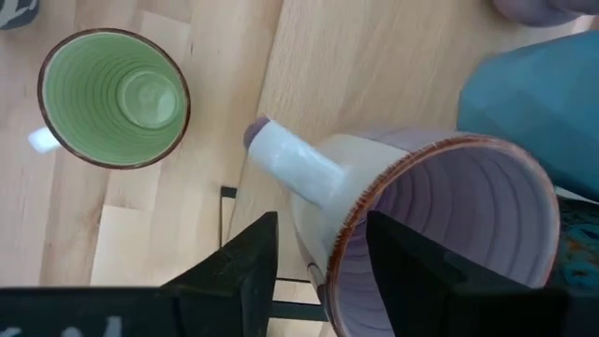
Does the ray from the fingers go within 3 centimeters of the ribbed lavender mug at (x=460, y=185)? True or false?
False
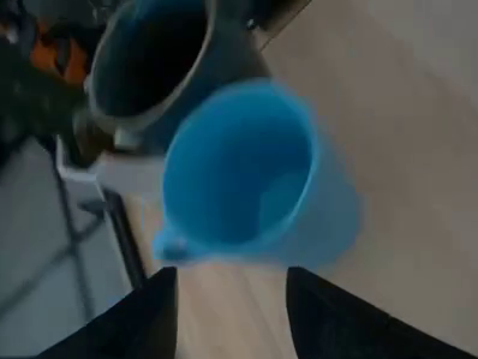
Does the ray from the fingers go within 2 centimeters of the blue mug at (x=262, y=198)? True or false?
False
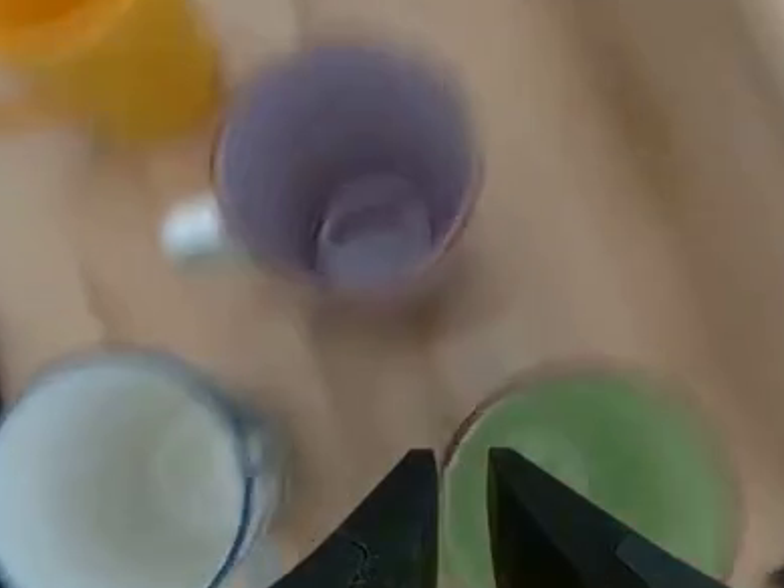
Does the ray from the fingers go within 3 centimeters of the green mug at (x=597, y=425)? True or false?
False
